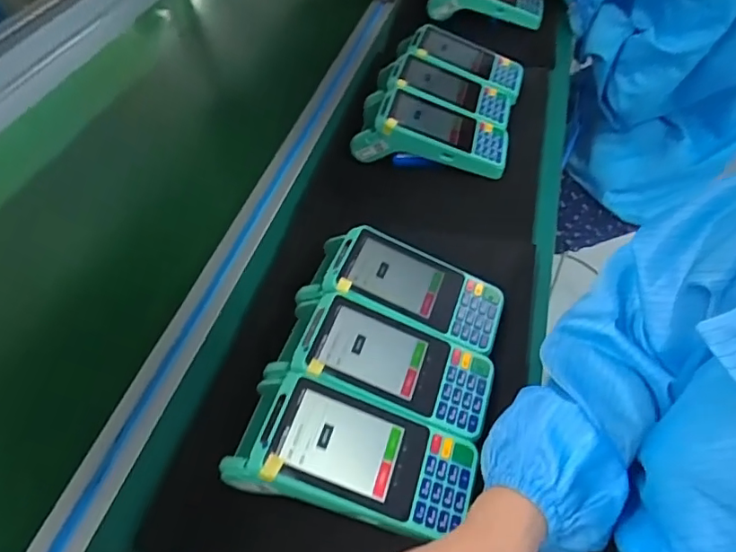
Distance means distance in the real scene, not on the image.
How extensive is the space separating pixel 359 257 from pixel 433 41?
1.152 feet

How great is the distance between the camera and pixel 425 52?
2.121ft

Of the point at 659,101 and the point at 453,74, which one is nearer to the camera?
the point at 453,74

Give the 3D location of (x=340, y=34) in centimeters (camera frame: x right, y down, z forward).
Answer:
(-5.1, -44.6, 100.7)

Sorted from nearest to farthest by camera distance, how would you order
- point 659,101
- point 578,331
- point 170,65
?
point 578,331, point 659,101, point 170,65

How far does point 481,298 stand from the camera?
458 mm

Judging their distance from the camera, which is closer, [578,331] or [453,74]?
[578,331]

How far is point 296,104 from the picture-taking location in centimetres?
125.3

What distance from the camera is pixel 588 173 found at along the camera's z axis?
0.862 meters

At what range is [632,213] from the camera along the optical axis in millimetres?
837

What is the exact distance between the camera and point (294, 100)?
123.8 cm

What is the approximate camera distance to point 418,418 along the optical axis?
15.12 inches

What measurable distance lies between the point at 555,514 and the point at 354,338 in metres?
0.180

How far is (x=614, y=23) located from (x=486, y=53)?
0.557ft

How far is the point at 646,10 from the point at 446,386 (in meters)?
0.525

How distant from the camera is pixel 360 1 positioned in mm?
875

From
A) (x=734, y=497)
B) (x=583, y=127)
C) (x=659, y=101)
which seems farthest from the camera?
(x=583, y=127)

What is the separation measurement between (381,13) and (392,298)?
1.713 feet

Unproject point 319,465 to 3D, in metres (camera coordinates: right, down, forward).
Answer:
(-0.032, 0.124, 0.350)

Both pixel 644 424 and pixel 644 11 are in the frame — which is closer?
pixel 644 424

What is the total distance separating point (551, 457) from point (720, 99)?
2.027 feet

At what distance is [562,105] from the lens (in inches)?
26.54

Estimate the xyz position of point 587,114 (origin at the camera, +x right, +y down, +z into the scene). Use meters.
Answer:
(0.332, -0.244, 0.816)
